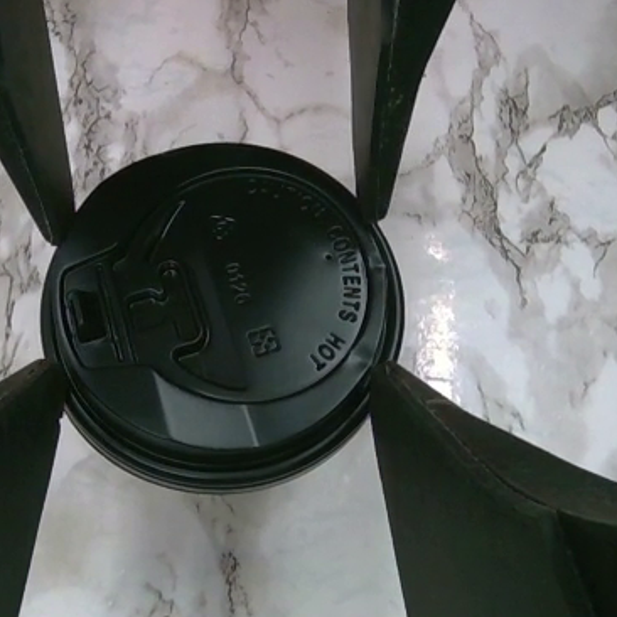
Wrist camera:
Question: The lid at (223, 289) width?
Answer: about 7.9 cm

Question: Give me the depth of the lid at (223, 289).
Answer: about 15.4 cm

